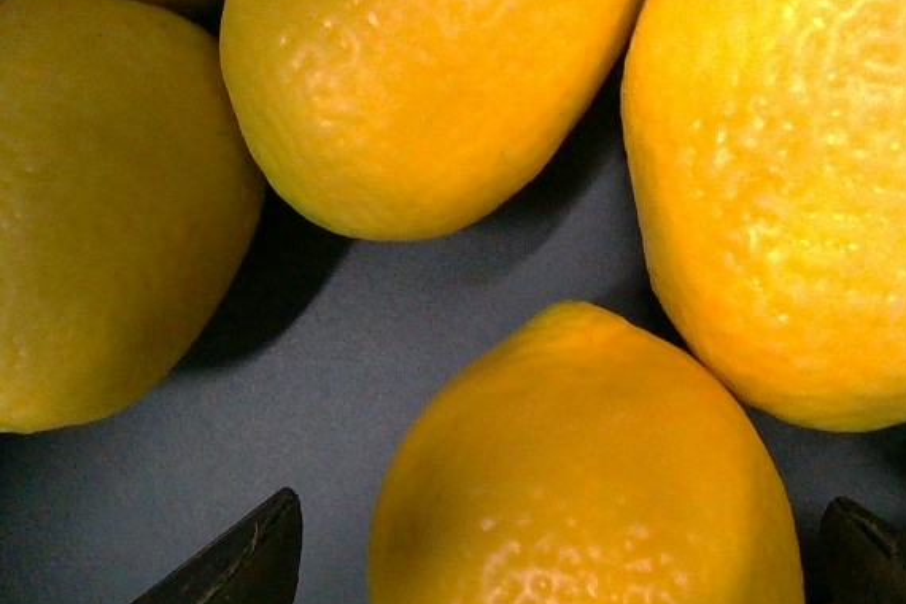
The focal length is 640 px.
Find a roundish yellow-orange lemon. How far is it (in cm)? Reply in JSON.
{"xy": [587, 541], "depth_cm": 7.1}
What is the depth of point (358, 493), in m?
0.143
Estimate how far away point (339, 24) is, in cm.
7.6
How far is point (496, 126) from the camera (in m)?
0.085
